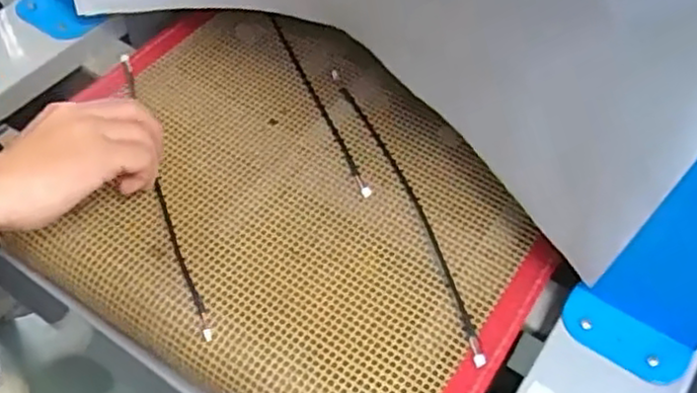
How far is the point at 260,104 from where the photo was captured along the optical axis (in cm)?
57.9

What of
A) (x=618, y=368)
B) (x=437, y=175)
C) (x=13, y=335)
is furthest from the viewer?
(x=13, y=335)

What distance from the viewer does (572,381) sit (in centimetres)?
42.7

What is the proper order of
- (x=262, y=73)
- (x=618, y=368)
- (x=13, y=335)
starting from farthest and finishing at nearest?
1. (x=13, y=335)
2. (x=262, y=73)
3. (x=618, y=368)

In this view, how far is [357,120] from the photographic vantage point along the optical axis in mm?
572

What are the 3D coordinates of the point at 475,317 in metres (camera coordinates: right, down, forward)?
(0.084, 0.080, 0.466)

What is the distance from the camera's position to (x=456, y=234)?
0.511 metres

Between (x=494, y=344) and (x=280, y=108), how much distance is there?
0.844 ft

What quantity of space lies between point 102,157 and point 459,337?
0.260 metres

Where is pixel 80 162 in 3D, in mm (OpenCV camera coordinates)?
(-171, -22, 449)

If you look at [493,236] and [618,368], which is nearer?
[618,368]

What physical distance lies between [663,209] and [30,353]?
37.42 inches

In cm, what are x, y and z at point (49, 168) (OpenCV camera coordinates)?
(-18.9, -1.8, 44.4)

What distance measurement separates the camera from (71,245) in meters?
0.496

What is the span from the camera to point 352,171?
0.539m

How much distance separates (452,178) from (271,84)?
0.174 metres

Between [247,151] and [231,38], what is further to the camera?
[231,38]

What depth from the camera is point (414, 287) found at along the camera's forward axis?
1.574ft

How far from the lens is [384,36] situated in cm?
50.4

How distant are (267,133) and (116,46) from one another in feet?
0.613

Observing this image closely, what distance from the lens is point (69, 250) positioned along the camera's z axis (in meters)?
0.496

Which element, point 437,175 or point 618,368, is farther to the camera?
point 437,175
